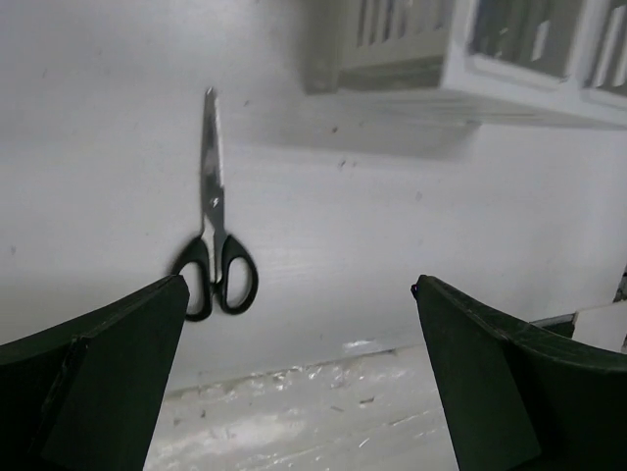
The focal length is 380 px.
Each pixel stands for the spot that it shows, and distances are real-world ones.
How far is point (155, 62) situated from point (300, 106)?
96 millimetres

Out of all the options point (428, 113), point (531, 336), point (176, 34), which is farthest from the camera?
point (428, 113)

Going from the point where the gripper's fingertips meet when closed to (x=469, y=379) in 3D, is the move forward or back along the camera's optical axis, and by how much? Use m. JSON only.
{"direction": "back", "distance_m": 0.048}

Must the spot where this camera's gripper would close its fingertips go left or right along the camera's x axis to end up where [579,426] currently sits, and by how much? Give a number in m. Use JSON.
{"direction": "right", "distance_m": 0.048}

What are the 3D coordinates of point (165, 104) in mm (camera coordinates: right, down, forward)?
(-91, -82, 230)

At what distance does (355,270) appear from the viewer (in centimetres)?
33.8

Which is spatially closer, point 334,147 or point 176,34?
point 176,34

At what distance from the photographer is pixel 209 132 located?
246 millimetres

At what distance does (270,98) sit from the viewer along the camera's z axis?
0.259m

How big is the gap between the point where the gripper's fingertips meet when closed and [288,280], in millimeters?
161

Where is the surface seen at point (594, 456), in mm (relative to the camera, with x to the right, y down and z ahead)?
(44, 34, 61)

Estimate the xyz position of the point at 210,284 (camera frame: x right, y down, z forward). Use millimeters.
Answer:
(-75, 30, 272)

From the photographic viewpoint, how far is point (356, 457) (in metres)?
0.417

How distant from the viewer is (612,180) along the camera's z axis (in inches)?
19.80

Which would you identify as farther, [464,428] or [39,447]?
[464,428]

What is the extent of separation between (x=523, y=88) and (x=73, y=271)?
0.271m

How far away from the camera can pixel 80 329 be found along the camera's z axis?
9.2 centimetres

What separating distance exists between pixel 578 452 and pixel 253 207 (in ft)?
0.781

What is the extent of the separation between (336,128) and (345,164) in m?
0.029

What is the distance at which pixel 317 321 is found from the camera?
336mm

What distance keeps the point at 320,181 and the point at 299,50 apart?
9.2 centimetres

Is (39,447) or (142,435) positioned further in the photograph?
(142,435)

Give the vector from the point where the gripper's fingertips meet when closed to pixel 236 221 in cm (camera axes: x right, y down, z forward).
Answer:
(-5.1, -3.0, 12.4)

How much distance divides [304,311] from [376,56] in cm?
20.3

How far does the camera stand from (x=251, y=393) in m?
0.324

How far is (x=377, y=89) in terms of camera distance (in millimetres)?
204

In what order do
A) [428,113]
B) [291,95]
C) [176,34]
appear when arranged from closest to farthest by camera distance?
[176,34] → [291,95] → [428,113]
